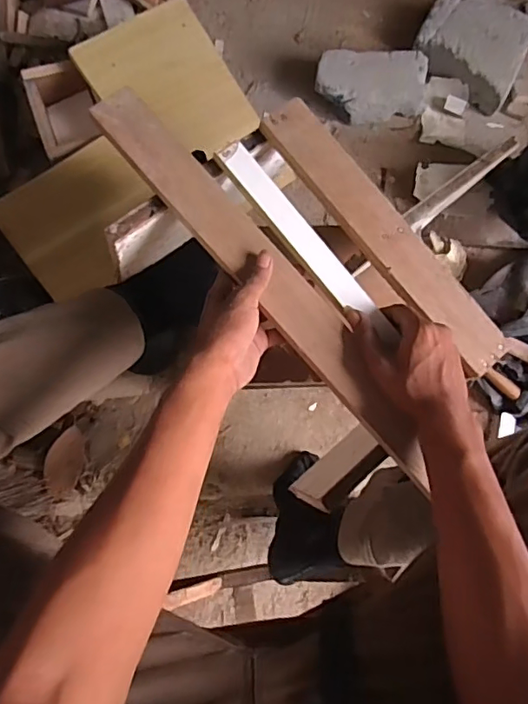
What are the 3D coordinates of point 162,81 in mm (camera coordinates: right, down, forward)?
(-175, -469, 913)

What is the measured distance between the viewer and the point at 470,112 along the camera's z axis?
1015 millimetres

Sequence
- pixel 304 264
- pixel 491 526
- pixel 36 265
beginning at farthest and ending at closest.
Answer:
pixel 36 265
pixel 304 264
pixel 491 526

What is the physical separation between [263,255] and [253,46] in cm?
75.3

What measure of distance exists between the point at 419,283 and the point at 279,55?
2.438 feet

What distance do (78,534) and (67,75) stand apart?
856 mm

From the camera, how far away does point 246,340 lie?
48.5 centimetres

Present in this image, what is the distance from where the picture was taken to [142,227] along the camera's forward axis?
53.7cm

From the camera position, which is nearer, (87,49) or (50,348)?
(50,348)

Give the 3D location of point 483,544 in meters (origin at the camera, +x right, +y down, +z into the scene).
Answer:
(0.161, 0.140, 0.409)

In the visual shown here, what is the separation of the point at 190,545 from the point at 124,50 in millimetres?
844

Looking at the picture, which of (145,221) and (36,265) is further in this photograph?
(36,265)

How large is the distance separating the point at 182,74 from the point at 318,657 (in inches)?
35.00

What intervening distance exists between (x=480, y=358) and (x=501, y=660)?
0.268m

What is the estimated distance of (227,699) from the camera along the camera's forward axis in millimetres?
410

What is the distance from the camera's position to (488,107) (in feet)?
3.290

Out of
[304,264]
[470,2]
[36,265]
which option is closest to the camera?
[304,264]

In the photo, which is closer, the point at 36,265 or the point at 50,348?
the point at 50,348

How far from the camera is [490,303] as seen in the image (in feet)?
3.039

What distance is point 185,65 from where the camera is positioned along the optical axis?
3.029 ft

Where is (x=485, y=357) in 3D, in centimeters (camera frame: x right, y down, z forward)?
(22.1, 0.5, 54.4)

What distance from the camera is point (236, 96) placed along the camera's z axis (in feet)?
3.087

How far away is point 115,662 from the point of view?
1.108 feet
